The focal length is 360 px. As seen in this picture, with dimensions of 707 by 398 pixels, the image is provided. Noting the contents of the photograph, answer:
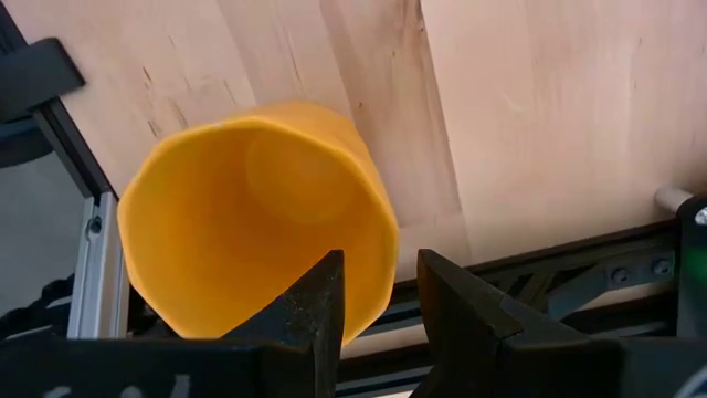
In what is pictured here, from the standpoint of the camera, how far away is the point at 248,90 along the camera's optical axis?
0.602ft

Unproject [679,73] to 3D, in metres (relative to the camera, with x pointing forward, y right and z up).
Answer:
(0.176, 0.163, 0.063)

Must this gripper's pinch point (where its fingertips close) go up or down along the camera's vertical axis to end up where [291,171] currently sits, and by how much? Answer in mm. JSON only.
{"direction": "up", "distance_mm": 35}

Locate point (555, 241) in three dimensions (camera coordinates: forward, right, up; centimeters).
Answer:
(21.5, 12.4, -2.4)

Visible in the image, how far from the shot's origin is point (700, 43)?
17.1 centimetres

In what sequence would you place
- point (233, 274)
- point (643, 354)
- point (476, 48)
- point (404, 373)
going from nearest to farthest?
point (643, 354), point (233, 274), point (476, 48), point (404, 373)

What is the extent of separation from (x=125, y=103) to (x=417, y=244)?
0.588 ft

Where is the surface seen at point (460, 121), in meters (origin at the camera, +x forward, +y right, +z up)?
(0.188, 0.058, 0.042)

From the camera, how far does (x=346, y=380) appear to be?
241 millimetres

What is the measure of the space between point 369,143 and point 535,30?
0.096 meters

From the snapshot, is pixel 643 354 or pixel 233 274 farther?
pixel 233 274

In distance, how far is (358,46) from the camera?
0.572 feet

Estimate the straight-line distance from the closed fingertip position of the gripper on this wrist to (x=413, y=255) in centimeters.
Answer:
11.6

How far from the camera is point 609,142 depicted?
0.190 meters

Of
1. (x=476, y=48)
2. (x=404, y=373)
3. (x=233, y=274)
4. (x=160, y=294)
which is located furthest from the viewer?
(x=404, y=373)

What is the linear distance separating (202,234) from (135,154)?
0.291 feet

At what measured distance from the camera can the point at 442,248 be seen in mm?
219

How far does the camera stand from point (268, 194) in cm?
19.6

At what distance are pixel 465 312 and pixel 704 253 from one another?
0.613 ft

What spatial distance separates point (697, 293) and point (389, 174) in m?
0.173

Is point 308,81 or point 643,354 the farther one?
point 308,81

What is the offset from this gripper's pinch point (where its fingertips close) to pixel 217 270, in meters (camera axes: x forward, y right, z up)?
(0.036, -0.064, -0.009)

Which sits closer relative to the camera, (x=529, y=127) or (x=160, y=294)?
(x=160, y=294)

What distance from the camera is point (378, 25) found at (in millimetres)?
170

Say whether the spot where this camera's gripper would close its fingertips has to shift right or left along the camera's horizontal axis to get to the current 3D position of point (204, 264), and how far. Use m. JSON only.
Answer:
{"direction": "left", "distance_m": 0.068}

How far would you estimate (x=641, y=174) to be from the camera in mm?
197

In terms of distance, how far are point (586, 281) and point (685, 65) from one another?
0.116m
